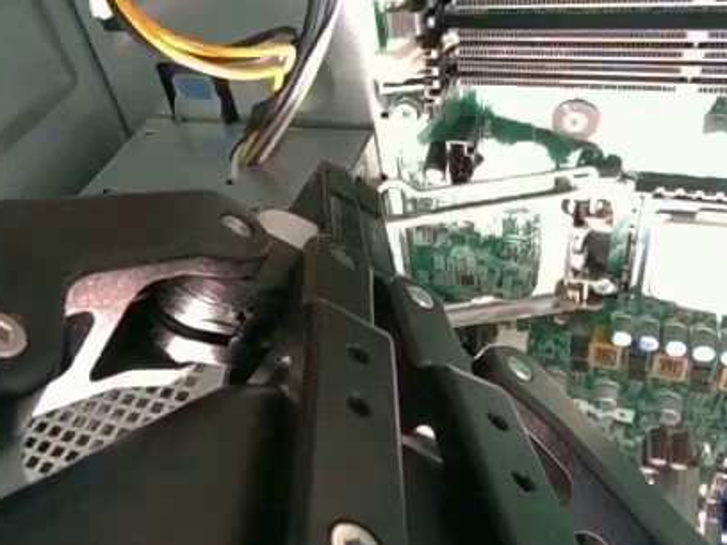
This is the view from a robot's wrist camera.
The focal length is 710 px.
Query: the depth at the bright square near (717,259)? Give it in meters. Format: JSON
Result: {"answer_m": 0.192}
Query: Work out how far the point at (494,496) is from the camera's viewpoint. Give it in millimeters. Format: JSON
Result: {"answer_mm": 83}
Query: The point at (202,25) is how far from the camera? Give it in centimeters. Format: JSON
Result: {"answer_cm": 21.4}
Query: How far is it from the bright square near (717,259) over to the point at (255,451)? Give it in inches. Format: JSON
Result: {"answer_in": 6.1}
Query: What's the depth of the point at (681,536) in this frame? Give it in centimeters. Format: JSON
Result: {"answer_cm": 10.1}
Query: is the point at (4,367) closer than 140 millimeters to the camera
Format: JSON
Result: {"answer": true}
